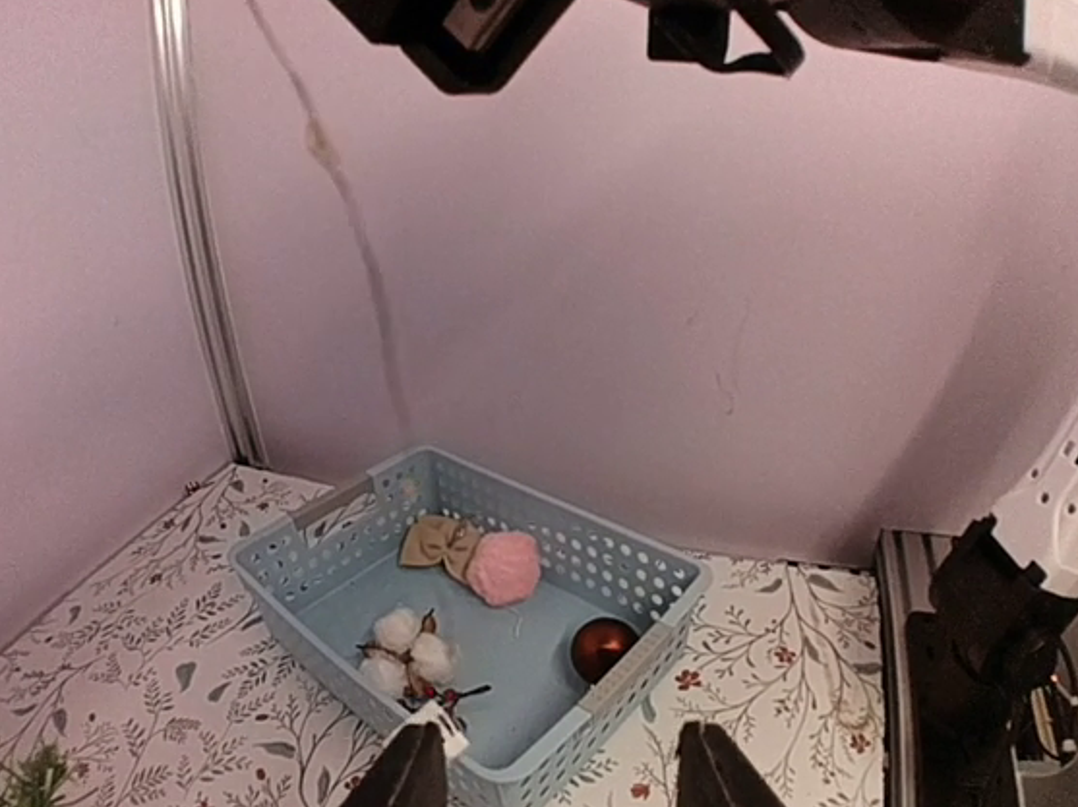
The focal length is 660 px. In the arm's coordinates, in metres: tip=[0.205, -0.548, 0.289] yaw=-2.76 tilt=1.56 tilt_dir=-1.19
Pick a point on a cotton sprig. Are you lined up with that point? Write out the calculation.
Cotton sprig: pixel (409, 641)
Where the gripper would land if lowered vertically: below the image
Error right in the image ≈ -0.112 m
Error up in the image ≈ 0.259 m
Image right, in the arm's axes = (cos(yaw), sin(yaw)) = (cos(-2.76), sin(-2.76)) = (-0.928, -0.372)
Image up, in the arm's axes = (-sin(yaw), cos(yaw)) = (0.372, -0.928)
Move = error right · image right + error up · image up = -0.112 · (-0.928, -0.372) + 0.259 · (0.372, -0.928) = (0.200, -0.199) m
New position = tip + move = (0.205, -0.548) + (0.200, -0.199) = (0.405, -0.747) m
Length of the move = √(0.200² + (-0.199)²) = 0.282 m
Lined up (within 0.02 m)? 0.282 ≥ 0.02, so no
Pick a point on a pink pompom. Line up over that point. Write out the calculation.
Pink pompom: pixel (502, 566)
Where the gripper would land if lowered vertically: below the image
Error right in the image ≈ -0.051 m
Error up in the image ≈ 0.334 m
Image right, in the arm's axes = (cos(yaw), sin(yaw)) = (cos(-2.76), sin(-2.76)) = (-0.928, -0.372)
Image up, in the arm's axes = (-sin(yaw), cos(yaw)) = (0.372, -0.928)
Move = error right · image right + error up · image up = -0.051 · (-0.928, -0.372) + 0.334 · (0.372, -0.928) = (0.172, -0.291) m
New position = tip + move = (0.205, -0.548) + (0.172, -0.291) = (0.377, -0.839) m
Length of the move = √(0.172² + (-0.291)²) = 0.338 m
Already lined up (within 0.02 m)? 0.338 ≥ 0.02, so no
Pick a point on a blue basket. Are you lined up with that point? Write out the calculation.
Blue basket: pixel (585, 519)
Where the gripper would land if lowered vertically: below the image
Error right in the image ≈ 0.012 m
Error up in the image ≈ 0.339 m
Image right, in the arm's axes = (cos(yaw), sin(yaw)) = (cos(-2.76), sin(-2.76)) = (-0.928, -0.372)
Image up, in the arm's axes = (-sin(yaw), cos(yaw)) = (0.372, -0.928)
Move = error right · image right + error up · image up = 0.012 · (-0.928, -0.372) + 0.339 · (0.372, -0.928) = (0.115, -0.319) m
New position = tip + move = (0.205, -0.548) + (0.115, -0.319) = (0.320, -0.867) m
Length of the move = √(0.115² + (-0.319)²) = 0.339 m
Lined up (within 0.02 m)? 0.339 ≥ 0.02, so no
